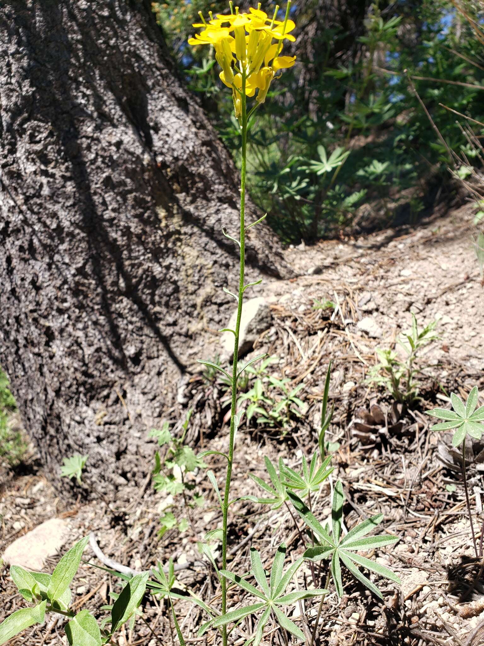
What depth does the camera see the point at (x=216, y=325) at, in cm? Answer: 83.2 cm
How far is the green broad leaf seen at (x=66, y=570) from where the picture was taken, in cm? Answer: 41.4 cm
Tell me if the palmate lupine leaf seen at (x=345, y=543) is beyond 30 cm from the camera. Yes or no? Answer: Yes
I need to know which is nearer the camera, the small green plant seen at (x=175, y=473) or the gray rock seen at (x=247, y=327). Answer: The small green plant
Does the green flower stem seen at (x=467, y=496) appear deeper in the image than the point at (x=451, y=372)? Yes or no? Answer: No
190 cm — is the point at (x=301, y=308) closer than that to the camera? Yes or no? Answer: Yes
